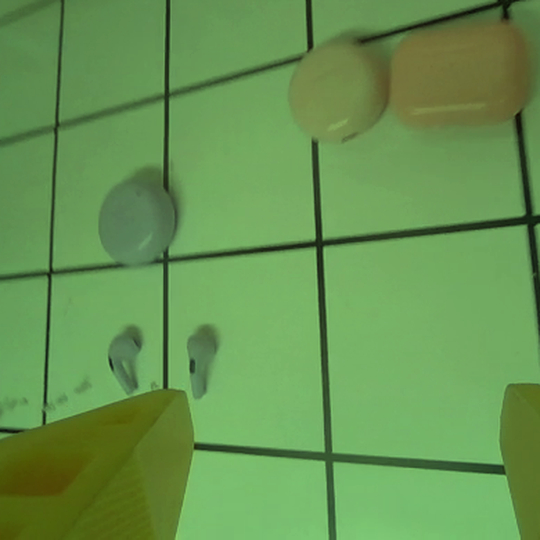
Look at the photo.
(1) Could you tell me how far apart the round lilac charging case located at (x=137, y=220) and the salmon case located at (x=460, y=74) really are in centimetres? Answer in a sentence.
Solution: My estimate is 18.8 cm.
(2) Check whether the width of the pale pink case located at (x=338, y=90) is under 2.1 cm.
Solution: No.
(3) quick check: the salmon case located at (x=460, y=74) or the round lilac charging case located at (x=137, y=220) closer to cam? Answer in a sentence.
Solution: The salmon case is closer.
